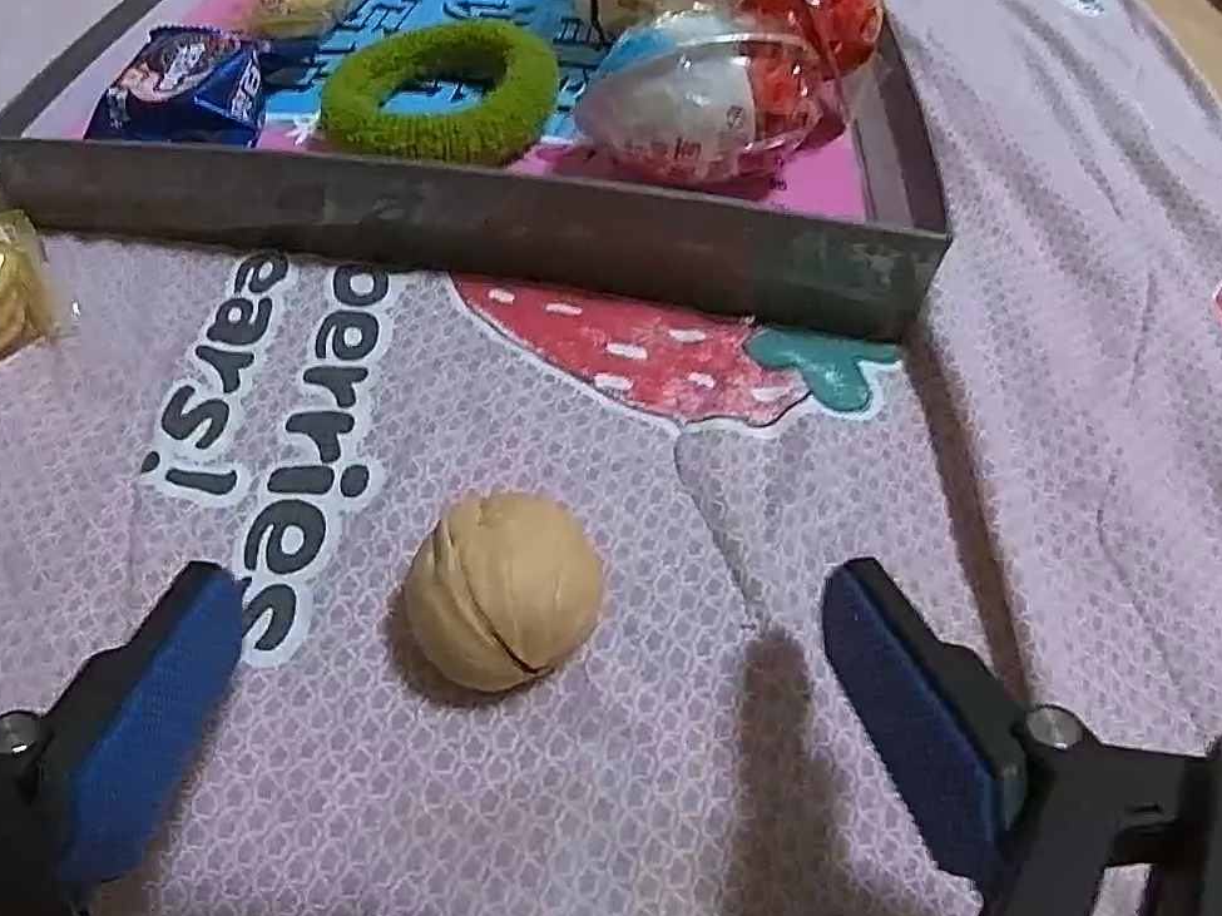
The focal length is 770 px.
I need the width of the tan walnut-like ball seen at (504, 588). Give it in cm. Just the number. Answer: 3.2
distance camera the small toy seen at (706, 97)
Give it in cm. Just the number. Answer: 18.9
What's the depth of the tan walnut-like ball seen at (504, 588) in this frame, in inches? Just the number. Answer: 4.5
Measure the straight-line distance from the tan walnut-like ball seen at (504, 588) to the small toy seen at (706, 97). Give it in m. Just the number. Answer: 0.136
